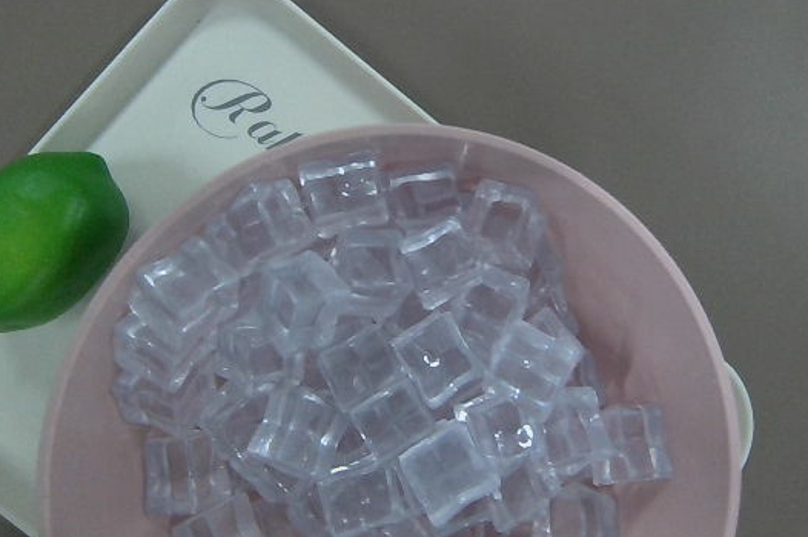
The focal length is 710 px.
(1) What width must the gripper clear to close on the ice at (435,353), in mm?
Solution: 20 mm
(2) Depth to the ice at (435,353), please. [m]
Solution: 0.230 m
